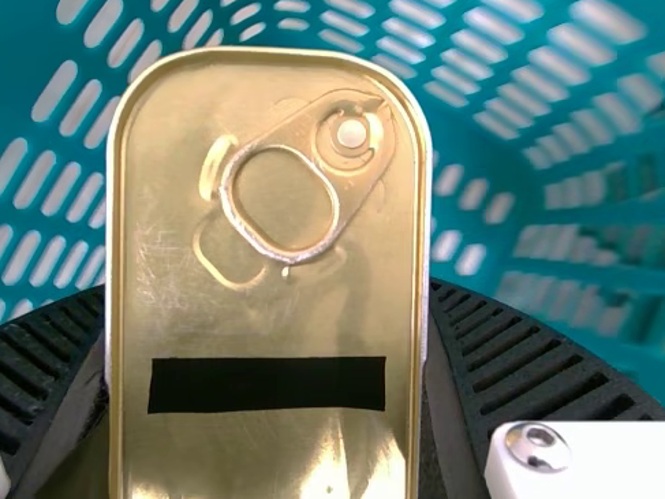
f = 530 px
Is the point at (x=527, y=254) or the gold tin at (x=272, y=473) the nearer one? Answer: The gold tin at (x=272, y=473).
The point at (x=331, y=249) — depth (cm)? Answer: Around 9.8 centimeters.
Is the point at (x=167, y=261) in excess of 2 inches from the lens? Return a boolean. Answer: True
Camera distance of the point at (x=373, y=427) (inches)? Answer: Around 3.9 inches.
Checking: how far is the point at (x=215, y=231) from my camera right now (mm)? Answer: Around 95 millimeters.
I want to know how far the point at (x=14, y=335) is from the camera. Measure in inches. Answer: Around 3.6 inches.
